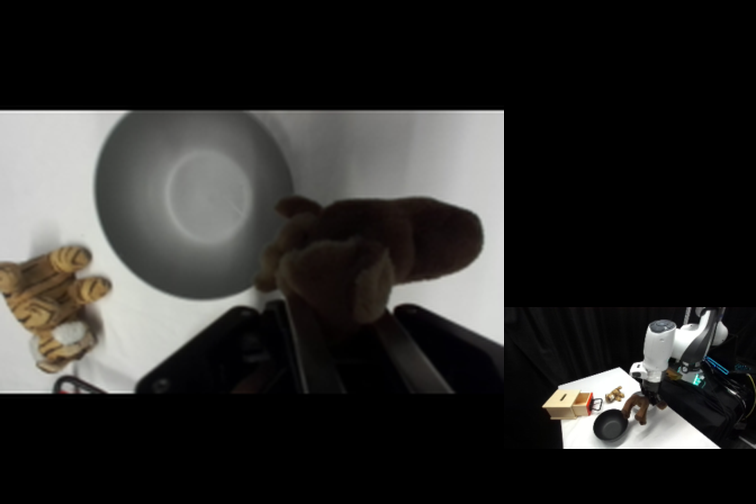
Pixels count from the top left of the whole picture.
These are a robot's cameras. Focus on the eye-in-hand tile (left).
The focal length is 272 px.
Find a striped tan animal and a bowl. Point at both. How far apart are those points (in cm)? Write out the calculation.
Striped tan animal: pixel (50, 302), depth ~ 27.6 cm
Bowl: pixel (194, 203), depth ~ 28.8 cm
Gap across the image ~ 17.7 cm
Depth gap = 28.8 - 27.6 = 1.2 cm
Distance = sqrt(gap across the image**2 + depth gap**2) = sqrt(17.7**2 + 1.2**2) = 17.7 cm
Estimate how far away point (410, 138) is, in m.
0.253
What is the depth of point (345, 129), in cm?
25.7
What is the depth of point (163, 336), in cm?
34.1
